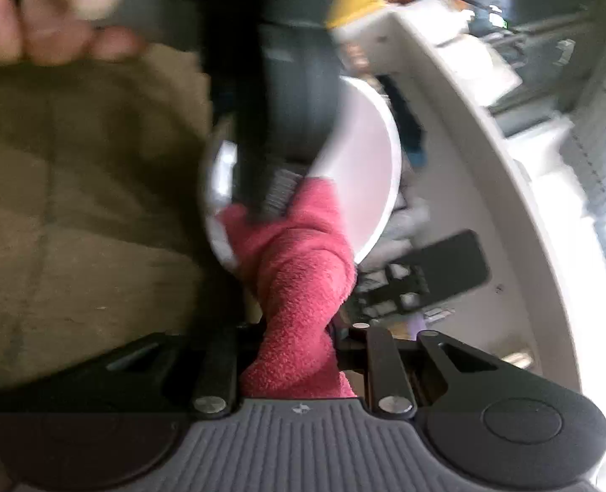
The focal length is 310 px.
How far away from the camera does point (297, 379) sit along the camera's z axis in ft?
0.248

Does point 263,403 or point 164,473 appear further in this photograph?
point 263,403

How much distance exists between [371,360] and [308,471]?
0.130ft

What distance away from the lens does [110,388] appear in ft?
0.180

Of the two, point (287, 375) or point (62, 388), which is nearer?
point (62, 388)

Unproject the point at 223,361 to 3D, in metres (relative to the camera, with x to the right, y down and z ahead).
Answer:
(-0.020, 0.029, 0.074)

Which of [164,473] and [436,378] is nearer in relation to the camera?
[164,473]

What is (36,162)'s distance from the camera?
102 mm

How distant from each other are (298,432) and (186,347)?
47 millimetres

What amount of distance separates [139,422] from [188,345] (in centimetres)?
3.8

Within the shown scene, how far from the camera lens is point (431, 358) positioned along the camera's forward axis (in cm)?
7.6

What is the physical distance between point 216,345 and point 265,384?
0.019 metres

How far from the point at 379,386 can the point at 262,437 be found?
0.096 feet

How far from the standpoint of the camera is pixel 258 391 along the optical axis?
0.072m

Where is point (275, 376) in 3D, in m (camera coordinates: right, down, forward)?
(-0.007, 0.033, 0.075)

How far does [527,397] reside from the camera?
5.0cm

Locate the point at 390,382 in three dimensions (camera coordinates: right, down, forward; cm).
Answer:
(2.0, 3.1, 6.5)

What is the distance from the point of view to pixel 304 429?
0.166ft

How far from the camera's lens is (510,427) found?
43 millimetres

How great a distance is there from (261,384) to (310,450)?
0.100 feet

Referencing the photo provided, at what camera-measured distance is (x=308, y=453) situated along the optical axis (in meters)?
0.044
